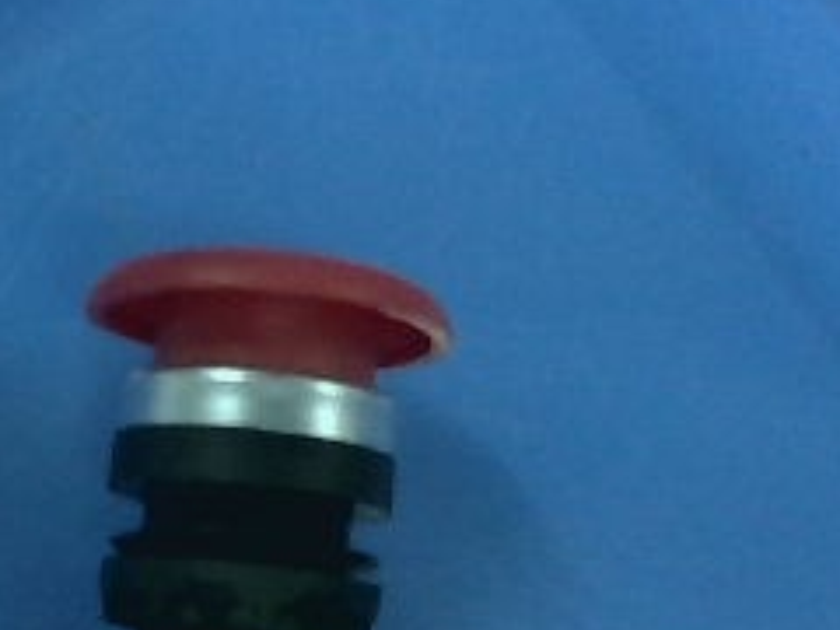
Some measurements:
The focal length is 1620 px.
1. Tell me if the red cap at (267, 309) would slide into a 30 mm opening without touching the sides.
yes
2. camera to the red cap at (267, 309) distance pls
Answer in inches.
about 6 in
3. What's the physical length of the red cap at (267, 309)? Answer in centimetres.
about 4 cm
